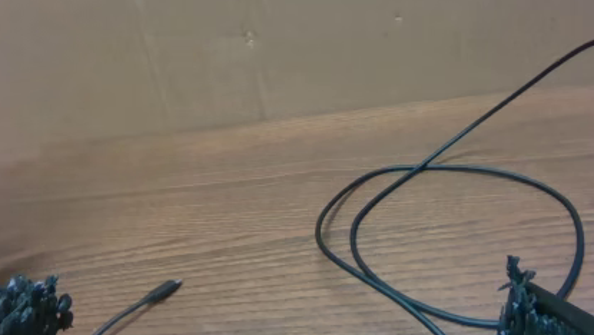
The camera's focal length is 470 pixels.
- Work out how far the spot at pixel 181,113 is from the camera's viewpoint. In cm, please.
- about 67.3 cm
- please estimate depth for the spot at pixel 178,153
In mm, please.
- about 619 mm
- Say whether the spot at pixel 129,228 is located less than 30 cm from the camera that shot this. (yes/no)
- no
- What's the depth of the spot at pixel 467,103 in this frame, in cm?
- about 58.0 cm
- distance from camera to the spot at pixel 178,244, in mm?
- about 441 mm
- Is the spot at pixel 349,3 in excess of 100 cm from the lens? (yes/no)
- no
